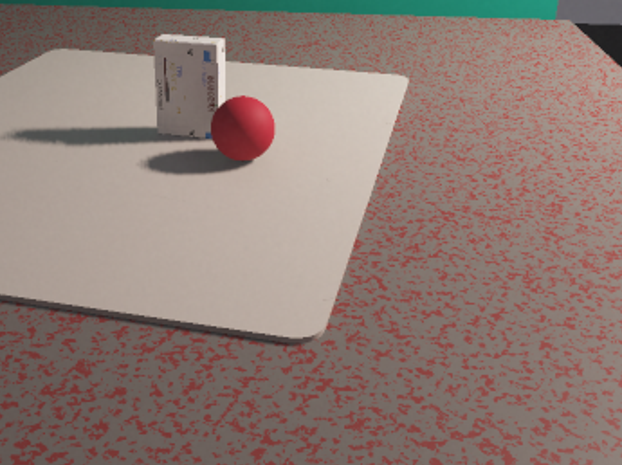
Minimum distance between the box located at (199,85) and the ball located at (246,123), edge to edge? 1.6cm
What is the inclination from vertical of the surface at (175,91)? 0 degrees
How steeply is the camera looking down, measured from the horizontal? 27 degrees
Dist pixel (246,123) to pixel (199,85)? 6.1cm
